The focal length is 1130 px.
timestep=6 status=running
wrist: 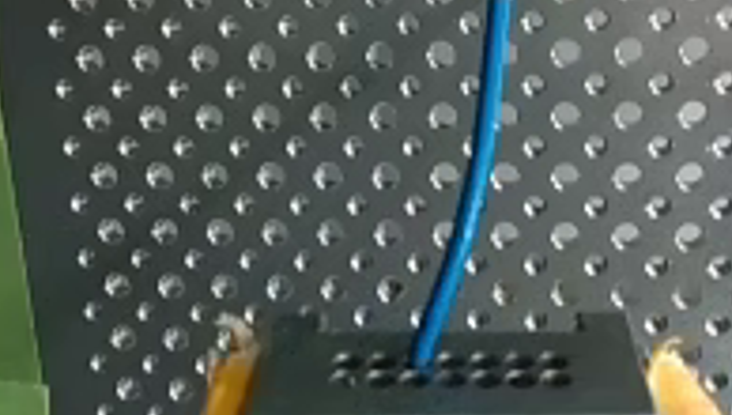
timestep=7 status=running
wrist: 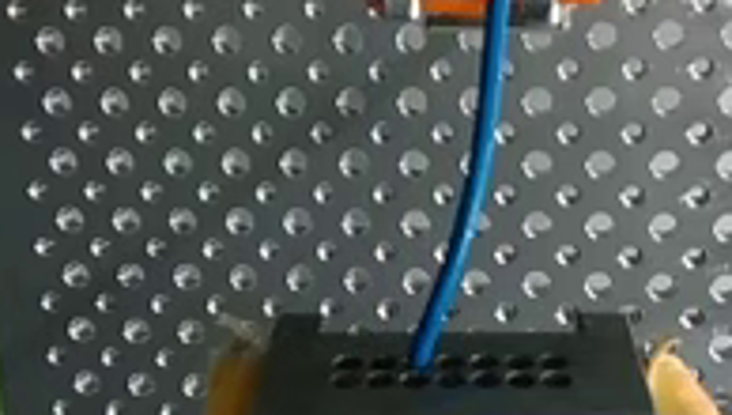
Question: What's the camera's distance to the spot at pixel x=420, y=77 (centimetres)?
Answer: 36.0 cm.

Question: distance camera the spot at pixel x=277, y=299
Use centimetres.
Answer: 39.0 cm.

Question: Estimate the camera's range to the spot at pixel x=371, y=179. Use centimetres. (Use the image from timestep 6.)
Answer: 38.1 cm.

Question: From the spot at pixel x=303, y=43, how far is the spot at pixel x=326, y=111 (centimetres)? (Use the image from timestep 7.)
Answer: 2.3 cm.

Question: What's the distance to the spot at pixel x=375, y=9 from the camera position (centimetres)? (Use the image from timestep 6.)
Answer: 36.7 cm.

